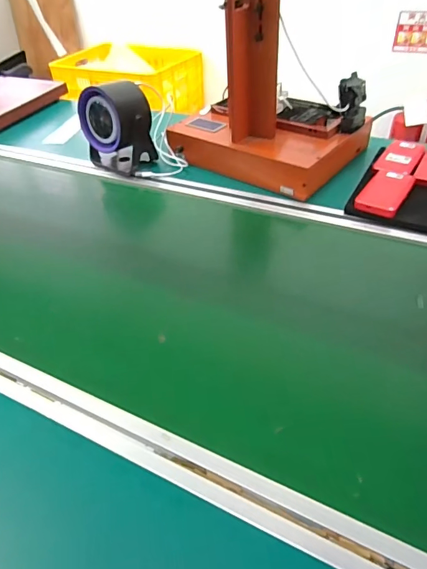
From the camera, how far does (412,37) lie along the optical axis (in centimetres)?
194.5

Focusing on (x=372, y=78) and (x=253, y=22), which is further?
(x=372, y=78)

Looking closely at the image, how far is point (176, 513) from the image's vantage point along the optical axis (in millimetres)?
364

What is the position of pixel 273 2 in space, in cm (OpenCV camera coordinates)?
(9.3, -43.7, 62.6)

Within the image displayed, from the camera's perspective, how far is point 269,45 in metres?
0.669

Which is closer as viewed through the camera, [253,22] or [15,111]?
[253,22]

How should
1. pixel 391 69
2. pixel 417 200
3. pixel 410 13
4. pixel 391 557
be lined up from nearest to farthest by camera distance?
pixel 391 557, pixel 417 200, pixel 410 13, pixel 391 69

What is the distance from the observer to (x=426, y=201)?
26.73 inches

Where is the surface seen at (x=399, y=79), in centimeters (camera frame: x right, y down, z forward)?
(94.2, -104.1, 208.6)

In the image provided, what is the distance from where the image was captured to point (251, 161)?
0.763 m

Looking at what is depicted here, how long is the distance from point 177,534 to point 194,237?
72.0 centimetres

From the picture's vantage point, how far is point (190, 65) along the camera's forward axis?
87.54 inches

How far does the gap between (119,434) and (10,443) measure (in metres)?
0.112

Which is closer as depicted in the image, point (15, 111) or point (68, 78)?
point (15, 111)

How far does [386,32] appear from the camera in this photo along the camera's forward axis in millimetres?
2016

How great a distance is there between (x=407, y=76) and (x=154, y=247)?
1817 mm

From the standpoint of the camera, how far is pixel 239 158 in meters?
0.778

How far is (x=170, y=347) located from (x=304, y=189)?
0.347 m

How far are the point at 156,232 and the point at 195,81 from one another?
171.0 cm

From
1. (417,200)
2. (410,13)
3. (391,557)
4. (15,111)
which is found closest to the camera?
(391,557)

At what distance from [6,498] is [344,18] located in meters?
2.578

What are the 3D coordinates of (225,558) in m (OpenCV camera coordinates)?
(0.009, 0.222, 0.342)

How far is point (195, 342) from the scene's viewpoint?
62.7cm
